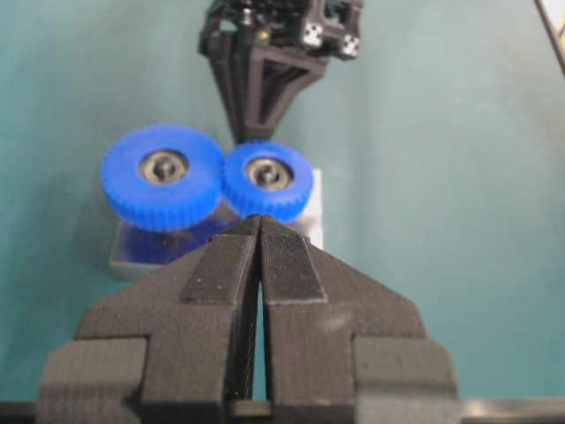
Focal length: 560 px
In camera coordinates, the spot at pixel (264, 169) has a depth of 15.1in.
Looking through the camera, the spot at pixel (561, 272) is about 17.1in away.
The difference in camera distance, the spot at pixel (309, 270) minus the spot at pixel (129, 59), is -17.1in.
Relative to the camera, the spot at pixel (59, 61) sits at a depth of 21.1in.
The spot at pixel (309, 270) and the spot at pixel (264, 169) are 10.9in apart.
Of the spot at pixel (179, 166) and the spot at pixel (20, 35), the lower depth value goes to the spot at pixel (179, 166).
